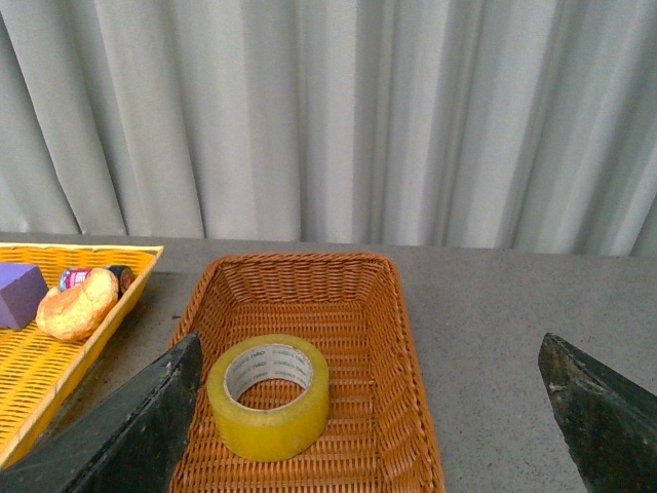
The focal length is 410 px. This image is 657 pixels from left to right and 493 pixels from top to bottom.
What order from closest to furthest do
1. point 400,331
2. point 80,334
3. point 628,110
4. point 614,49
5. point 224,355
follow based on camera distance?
point 224,355 → point 400,331 → point 80,334 → point 614,49 → point 628,110

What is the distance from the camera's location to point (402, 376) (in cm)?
38.2

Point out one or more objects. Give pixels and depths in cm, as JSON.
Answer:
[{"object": "basket", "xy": [400, 380], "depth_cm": 38.5}]

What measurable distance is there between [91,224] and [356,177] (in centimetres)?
47.8

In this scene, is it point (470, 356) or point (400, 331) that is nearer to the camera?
point (400, 331)

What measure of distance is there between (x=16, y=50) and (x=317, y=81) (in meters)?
0.417

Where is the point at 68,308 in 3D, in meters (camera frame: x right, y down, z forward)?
(-0.299, 0.066, 0.465)

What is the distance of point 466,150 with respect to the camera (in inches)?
26.01

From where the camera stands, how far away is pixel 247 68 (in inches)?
22.24

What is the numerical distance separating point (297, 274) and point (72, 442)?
0.477 m

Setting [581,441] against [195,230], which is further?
[195,230]

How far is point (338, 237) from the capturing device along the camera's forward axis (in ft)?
2.381

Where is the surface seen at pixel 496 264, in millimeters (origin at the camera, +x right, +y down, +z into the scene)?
(272, 21, 663)

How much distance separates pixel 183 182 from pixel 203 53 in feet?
0.657

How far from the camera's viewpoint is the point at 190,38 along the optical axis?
57.5 centimetres

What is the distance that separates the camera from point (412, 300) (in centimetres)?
57.2

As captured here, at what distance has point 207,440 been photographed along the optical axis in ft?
1.226

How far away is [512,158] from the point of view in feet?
2.051
